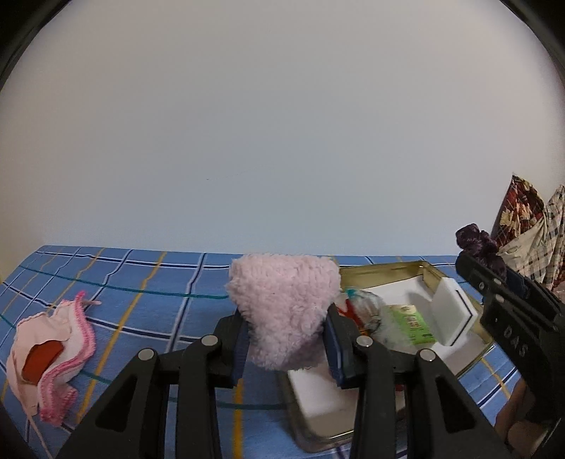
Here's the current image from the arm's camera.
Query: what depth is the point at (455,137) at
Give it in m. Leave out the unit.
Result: 0.330
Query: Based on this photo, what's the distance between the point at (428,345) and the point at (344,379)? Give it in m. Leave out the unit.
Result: 0.187
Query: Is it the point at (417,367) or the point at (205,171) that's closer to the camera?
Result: point at (417,367)
